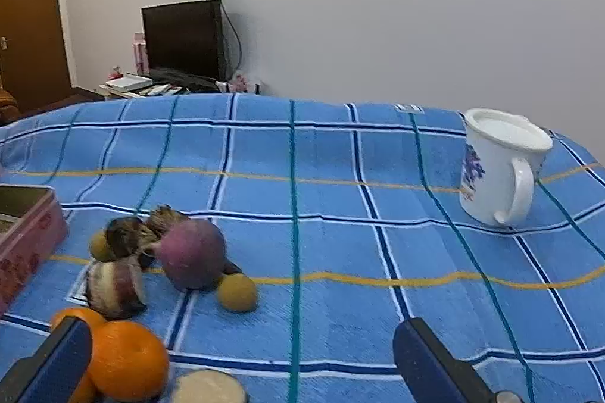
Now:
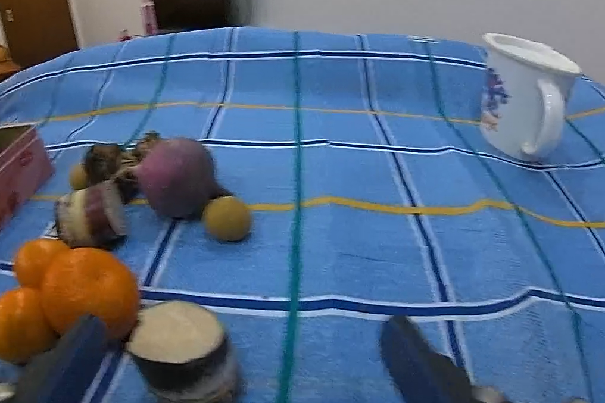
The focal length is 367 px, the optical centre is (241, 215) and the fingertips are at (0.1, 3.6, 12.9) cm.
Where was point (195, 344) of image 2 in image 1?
out of view
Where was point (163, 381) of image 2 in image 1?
out of view
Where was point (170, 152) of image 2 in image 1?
[189, 234]
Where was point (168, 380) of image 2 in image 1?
out of view
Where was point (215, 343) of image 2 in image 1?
out of view
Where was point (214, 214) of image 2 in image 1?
[227, 289]
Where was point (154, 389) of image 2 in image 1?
out of view
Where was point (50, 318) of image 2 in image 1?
[97, 382]
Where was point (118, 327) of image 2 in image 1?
[153, 389]
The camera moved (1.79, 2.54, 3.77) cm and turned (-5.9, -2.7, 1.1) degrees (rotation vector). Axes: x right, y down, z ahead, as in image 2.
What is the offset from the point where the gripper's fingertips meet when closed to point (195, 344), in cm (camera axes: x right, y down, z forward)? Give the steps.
In image 1: out of view, so can't triangulate
Estimated depth ≈ 12.0 cm
Right of the camera ≈ -1.6 cm
Down from the camera ≈ 4.4 cm
From the fingertips = (right, down, depth) - fingertips = (-1.6, 4.4, 12.0) - (0.1, 3.6, 12.9) = (-1.7, 0.8, -0.9) cm
Between the fingers? yes
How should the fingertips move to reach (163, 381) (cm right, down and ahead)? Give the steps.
In image 1: out of view, so can't triangulate
Estimated depth ≈ 11.4 cm
Right of the camera ≈ -2.7 cm
Down from the camera ≈ 5.7 cm
From the fingertips = (right, down, depth) - fingertips = (-2.7, 5.7, 11.4) - (0.1, 3.6, 12.9) = (-2.8, 2.1, -1.5) cm
Between the fingers? maybe
